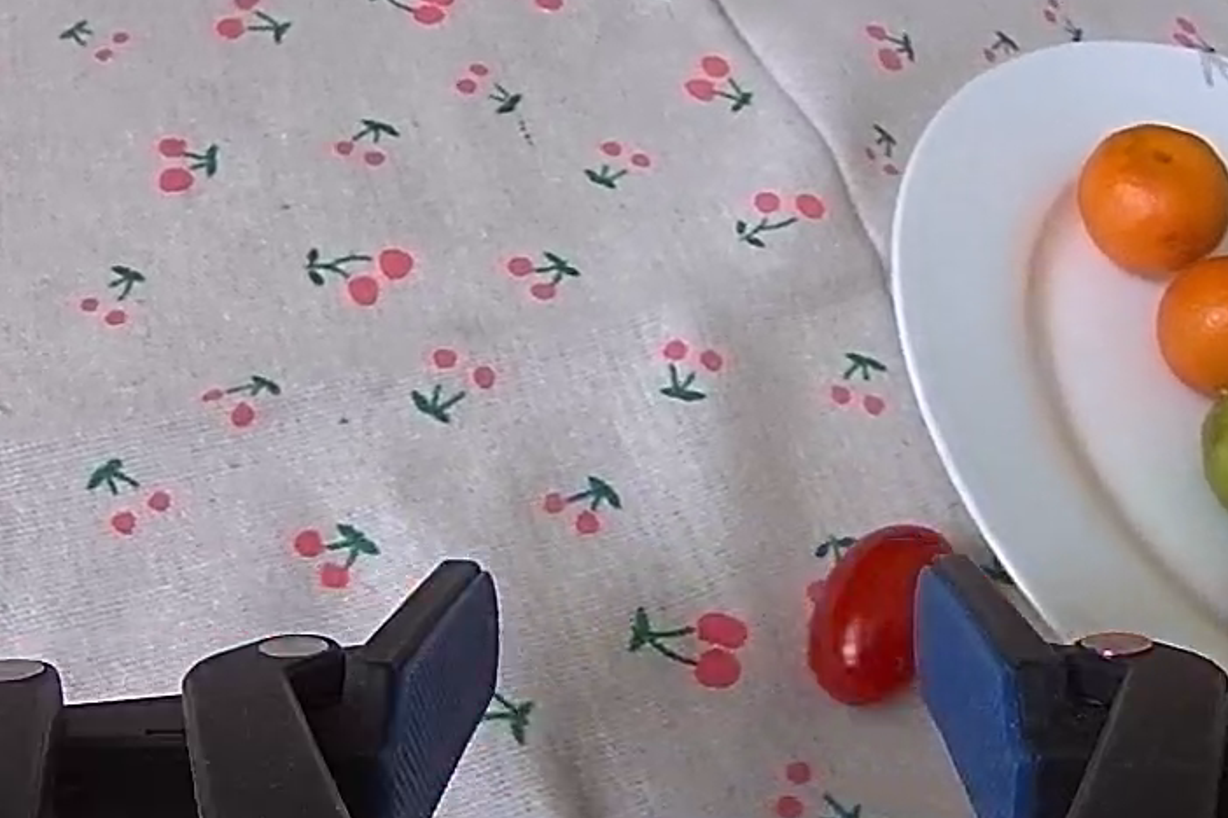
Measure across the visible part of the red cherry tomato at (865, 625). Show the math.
True size ≈ 2.8 cm
Endpoints: (842, 704), (896, 525)
Size in pixels = √((896 − 842)² + (704 − 525)²) = 187 px
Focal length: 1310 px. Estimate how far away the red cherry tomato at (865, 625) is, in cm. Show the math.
Depth = focal length × true size ÷ size in pixels = 1310 × 2.8 ÷ 187 = 19.6 cm
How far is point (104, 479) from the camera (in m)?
0.181
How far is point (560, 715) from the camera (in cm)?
17.8
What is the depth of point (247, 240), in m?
0.218
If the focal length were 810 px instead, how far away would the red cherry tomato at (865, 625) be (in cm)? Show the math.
Depth = focal length × true size ÷ size in pixels = 810 × 2.8 ÷ 187 = 12.1 cm
